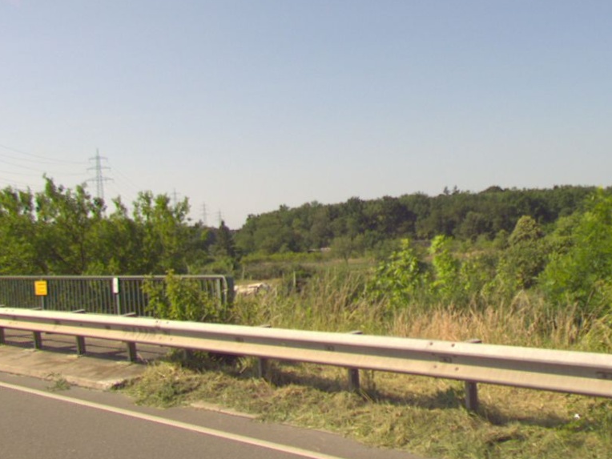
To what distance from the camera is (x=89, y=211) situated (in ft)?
102

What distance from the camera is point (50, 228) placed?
108ft

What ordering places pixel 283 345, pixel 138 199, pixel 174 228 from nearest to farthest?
pixel 283 345 → pixel 174 228 → pixel 138 199

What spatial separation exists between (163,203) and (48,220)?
4.31 m

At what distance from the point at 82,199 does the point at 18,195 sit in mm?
4927

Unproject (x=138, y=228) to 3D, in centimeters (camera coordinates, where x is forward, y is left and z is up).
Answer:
(3078, 632, 2)

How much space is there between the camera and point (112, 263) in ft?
111

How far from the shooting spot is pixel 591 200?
12.2 meters

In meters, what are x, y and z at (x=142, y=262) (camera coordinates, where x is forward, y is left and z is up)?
(30.51, 6.12, -1.21)

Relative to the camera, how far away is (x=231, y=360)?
32.9 feet

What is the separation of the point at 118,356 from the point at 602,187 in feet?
24.8

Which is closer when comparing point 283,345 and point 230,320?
point 283,345

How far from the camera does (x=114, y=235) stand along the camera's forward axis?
1228 inches

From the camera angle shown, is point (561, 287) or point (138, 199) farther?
point (138, 199)

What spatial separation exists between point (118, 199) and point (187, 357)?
26.4 meters

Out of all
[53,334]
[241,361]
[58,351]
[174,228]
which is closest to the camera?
[241,361]

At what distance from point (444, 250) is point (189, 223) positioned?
19.6 m

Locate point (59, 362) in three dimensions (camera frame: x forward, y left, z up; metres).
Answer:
(11.00, 3.32, -1.75)

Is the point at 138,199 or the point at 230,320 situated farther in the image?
the point at 138,199

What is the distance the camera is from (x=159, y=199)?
32.2 metres

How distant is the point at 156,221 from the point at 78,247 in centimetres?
343

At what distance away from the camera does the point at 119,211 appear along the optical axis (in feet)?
115

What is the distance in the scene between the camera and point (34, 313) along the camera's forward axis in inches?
482
